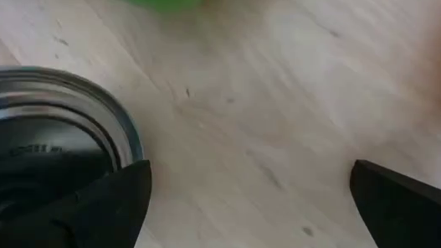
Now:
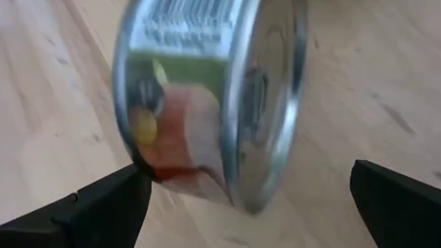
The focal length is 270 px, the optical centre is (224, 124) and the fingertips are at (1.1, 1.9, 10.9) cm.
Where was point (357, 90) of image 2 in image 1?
[234, 147]
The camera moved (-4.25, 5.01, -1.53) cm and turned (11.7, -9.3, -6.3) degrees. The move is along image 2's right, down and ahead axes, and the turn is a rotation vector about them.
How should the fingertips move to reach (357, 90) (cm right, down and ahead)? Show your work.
Match in image 1: (234, 147)
Lens distortion: small
Without the rotation = (234, 147) rotated by (-11.7, 9.3, 6.3) degrees = (274, 209)
Disparity in y = 209 - 90 = 119 px
Pixels from centre = 209 - 124 = 85 px
Depth = (focal length * move down - pixels from centre * move ahead) / disparity = (270 * 5.01 - 85 * (-1.53)) / 119 = (1352.7 - (-130.05)) / 119 = 1482.75 / 119 = 12.5 cm
Right of the camera = (x - centre x) * depth / focal length = (357 - 224) * 12.5 / 270 = 6.2 cm
Down from the camera = (y - centre y) * depth / focal length = (90 - 124) * 12.5 / 270 = -1.6 cm
From the fingertips = (right, down, depth) - fingertips = (6.2, -1.6, 12.5) - (1.1, 1.9, 10.9) = (5.1, -3.5, 1.6) cm
Between the fingers? no
